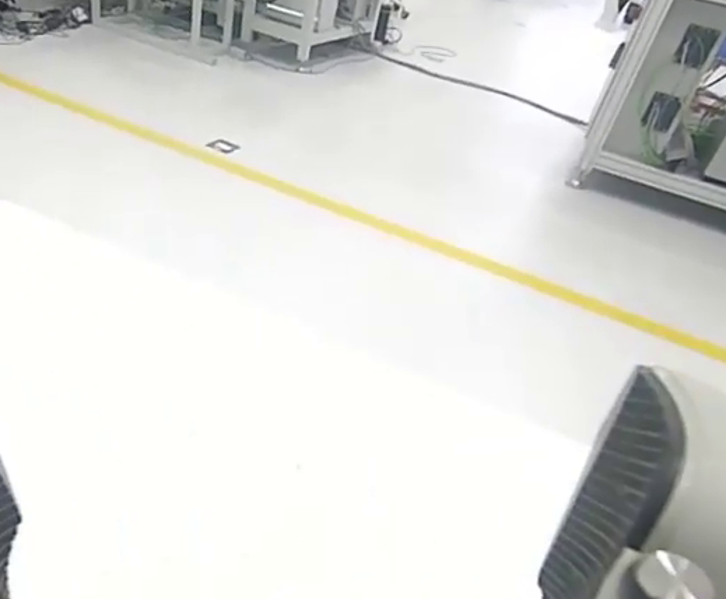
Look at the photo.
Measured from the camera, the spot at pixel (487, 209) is 290 cm away.
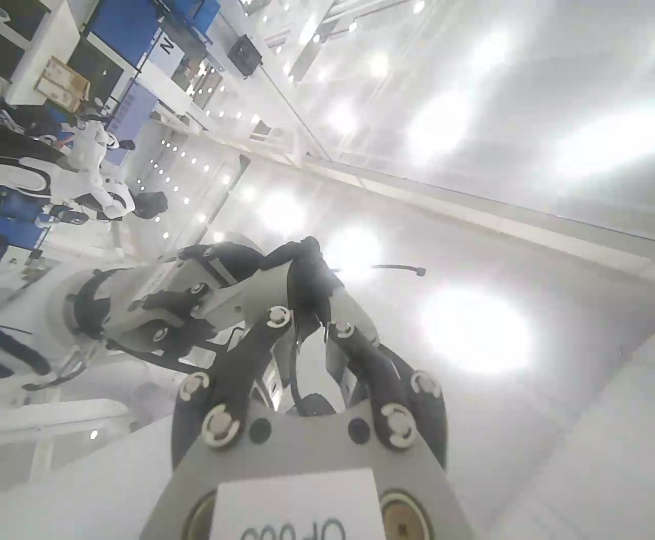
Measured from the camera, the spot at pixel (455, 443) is 167 cm away.
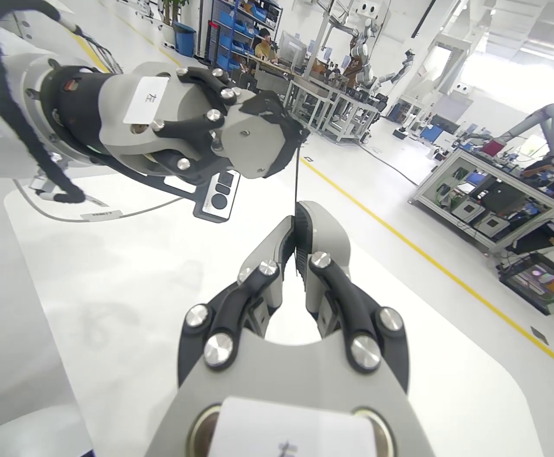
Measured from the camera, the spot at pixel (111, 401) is 22 cm away.
